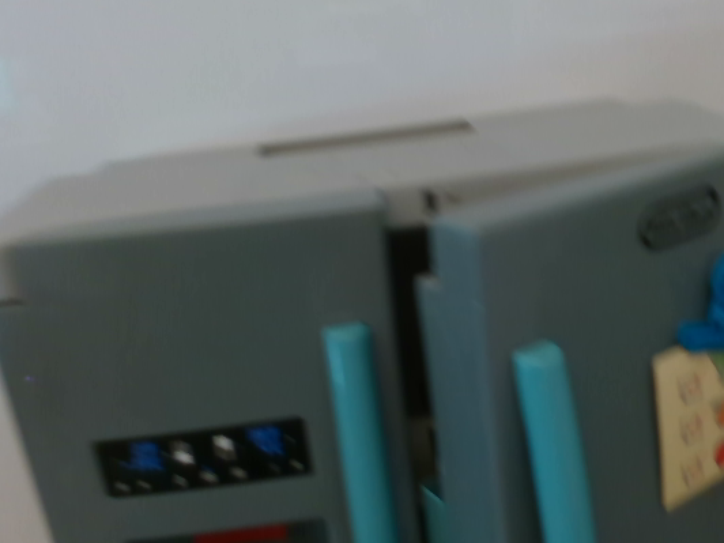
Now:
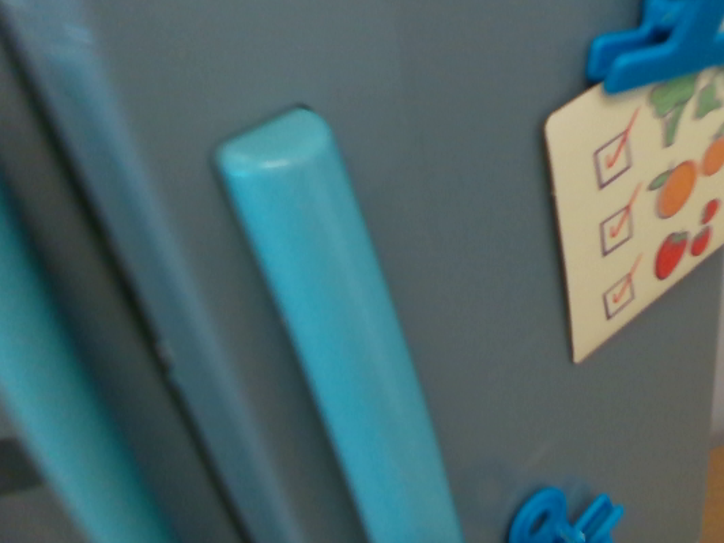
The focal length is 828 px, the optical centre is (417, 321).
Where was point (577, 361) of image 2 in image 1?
[667, 510]
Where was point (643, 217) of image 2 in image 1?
[708, 425]
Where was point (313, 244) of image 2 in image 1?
[548, 396]
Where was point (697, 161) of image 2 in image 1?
out of view
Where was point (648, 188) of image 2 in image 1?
[711, 408]
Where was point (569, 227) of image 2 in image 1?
[665, 421]
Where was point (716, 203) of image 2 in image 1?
out of view
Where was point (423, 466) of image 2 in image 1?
[585, 527]
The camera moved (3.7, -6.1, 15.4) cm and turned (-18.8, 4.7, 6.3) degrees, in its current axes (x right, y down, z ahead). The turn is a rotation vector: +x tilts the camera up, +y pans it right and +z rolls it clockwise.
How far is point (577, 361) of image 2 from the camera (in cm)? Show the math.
Match in image 1: (667, 510)
Lens distortion: small
With the camera's turn undone = (667, 510) rotated by (18.8, -4.7, -6.3) degrees = (595, 210)
Disparity in y = 210 - 361 = -151 px
Pixels from centre = 210 - 321 = -111 px
Depth = (focal length * move down - pixels from centre * move ahead) / disparity = (828 * (-6.1) - (-111) * 15.4) / (-151) = (-5050.8 - (-1709.4)) / (-151) = -3341.4 / (-151) = 22.1 cm
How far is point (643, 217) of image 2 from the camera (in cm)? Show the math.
Match in image 1: (708, 425)
Lens distortion: small
With the camera's turn undone = (708, 425) rotated by (18.8, -4.7, -6.3) degrees = (632, 123)
Disparity in y = 123 - 217 = -94 px
Pixels from centre = 123 - 321 = -198 px
Depth = (focal length * move down - pixels from centre * move ahead) / disparity = (828 * (-6.1) - (-198) * 15.4) / (-94) = (-5050.8 - (-3049.2)) / (-94) = -2001.6 / (-94) = 21.3 cm
